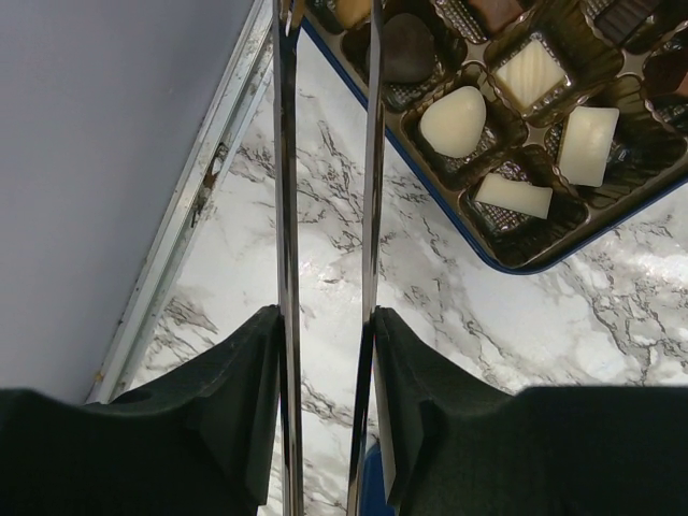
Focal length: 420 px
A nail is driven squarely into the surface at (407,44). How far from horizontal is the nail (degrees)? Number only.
77
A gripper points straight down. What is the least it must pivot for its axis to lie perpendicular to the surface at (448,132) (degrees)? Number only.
13
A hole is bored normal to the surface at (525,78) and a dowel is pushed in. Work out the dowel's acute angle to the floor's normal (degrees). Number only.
6
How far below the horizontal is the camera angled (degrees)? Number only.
72
